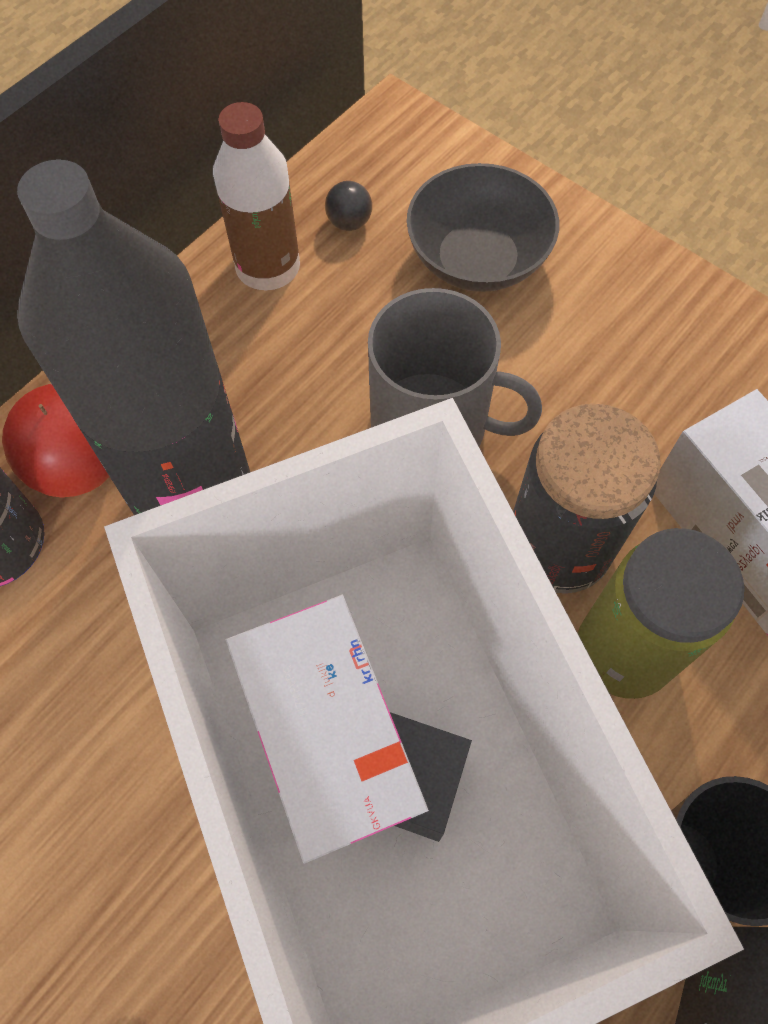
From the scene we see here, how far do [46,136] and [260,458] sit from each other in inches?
10.61

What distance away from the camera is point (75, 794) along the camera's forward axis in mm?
580

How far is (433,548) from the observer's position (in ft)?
2.119

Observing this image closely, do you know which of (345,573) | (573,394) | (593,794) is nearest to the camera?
(593,794)

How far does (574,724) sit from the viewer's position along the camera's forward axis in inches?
18.49

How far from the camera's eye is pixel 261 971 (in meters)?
0.386

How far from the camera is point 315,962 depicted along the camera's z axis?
1.763 ft

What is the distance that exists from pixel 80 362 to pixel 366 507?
19.6cm

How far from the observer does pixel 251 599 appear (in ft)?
2.013

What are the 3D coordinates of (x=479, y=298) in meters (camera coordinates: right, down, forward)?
(0.078, -0.175, 0.740)

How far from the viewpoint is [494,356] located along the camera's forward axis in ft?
1.980

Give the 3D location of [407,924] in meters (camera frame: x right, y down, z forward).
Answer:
(0.014, 0.249, 0.545)

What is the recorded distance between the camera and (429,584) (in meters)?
0.635

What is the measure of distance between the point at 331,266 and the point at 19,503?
0.319 meters

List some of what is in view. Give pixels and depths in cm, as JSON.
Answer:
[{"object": "mug", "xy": [441, 362], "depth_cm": 68.8}]

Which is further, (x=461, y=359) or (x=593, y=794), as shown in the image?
(x=461, y=359)

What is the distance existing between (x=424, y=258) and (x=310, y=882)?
17.94 inches

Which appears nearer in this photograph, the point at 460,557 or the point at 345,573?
the point at 460,557
